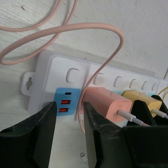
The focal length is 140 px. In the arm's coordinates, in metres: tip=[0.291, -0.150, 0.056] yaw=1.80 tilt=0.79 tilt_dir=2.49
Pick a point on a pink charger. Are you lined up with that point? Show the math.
Pink charger: at (106, 105)
Spot straight below the gripper: (64, 101)
Offset right in the image ≈ 0.027 m
Offset up in the image ≈ 0.001 m
Image right, in the arm's axes = (cos(yaw), sin(yaw)) = (cos(1.80), sin(1.80)) = (-0.227, 0.974)
Image up, in the arm's axes = (-sin(yaw), cos(yaw)) = (-0.974, -0.227)
Move = offset right × image right + offset up × image up = 0.027 × (-0.227, 0.974) + 0.001 × (-0.974, -0.227) = (-0.007, 0.026) m
Target = tip + move = (0.291, -0.150) + (-0.007, 0.026) = (0.284, -0.124) m
Length of the move = √((-0.007)² + 0.026²) = 0.027 m
Lined up (within 0.02 m)? 0.027 ≥ 0.02, so no
